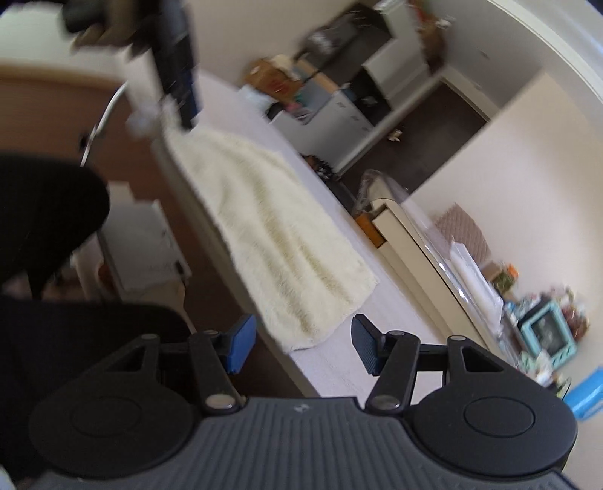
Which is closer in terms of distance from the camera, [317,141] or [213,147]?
[213,147]

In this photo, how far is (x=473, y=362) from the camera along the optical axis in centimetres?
7.3

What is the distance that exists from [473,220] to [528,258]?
50.5cm

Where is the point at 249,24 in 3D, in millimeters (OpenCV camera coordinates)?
(-374, -1676, 1494)

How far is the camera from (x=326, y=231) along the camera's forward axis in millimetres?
374

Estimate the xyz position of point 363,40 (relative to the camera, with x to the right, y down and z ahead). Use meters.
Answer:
(0.590, -2.054, 2.047)

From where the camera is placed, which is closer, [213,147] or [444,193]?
[213,147]

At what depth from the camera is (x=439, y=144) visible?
298.9 cm

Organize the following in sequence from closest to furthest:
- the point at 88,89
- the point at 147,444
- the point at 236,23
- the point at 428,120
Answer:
the point at 147,444 → the point at 88,89 → the point at 236,23 → the point at 428,120

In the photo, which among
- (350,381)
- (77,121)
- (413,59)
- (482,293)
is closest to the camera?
(350,381)

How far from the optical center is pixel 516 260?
147.3 centimetres

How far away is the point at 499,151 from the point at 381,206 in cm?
168.7

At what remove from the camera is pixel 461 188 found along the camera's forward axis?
5.436ft

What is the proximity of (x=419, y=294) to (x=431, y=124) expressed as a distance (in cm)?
338.0

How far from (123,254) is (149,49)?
0.423m

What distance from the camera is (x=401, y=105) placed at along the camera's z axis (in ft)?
9.916

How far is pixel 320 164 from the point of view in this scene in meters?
3.116

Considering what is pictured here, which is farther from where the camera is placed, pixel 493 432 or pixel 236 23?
pixel 236 23

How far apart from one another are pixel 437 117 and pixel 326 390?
12.344ft

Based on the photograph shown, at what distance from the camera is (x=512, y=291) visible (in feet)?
4.882

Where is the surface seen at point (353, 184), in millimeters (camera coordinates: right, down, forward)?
(679, -931, 3543)

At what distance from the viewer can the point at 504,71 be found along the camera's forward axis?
1.671m

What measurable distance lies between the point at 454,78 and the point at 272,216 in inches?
147.91
